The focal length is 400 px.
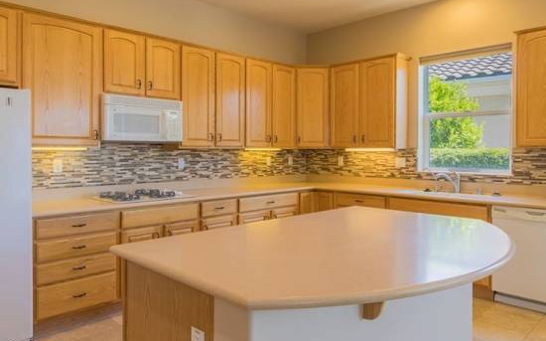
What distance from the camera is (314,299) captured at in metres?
1.14

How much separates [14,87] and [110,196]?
1.10 meters

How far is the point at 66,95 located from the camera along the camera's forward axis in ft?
9.42

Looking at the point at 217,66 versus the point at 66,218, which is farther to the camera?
the point at 217,66

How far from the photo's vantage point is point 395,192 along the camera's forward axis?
4.05 meters

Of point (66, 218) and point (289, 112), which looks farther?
point (289, 112)

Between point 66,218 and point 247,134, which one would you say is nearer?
point 66,218

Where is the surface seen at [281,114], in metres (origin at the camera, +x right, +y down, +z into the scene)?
(0.09, -0.65, 4.67)

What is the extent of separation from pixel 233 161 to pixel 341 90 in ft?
4.96

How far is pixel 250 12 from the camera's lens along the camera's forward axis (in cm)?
449

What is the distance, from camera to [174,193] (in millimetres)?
3493

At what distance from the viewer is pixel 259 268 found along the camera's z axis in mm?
1394

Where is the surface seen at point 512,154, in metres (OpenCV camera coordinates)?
(2.20, -0.15, 3.90)

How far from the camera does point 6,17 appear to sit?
251 centimetres

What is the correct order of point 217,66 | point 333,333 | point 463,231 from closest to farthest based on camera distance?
point 333,333
point 463,231
point 217,66

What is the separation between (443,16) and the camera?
4233 millimetres

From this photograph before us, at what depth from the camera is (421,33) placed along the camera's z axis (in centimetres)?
439

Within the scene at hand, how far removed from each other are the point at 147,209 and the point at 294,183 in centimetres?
248

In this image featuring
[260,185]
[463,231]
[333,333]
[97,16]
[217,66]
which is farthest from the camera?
[260,185]

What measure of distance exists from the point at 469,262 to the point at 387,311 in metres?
0.41

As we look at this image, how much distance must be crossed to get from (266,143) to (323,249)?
9.51 ft

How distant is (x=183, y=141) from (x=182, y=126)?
0.49ft

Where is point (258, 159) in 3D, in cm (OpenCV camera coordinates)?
(-19, -14, 492)
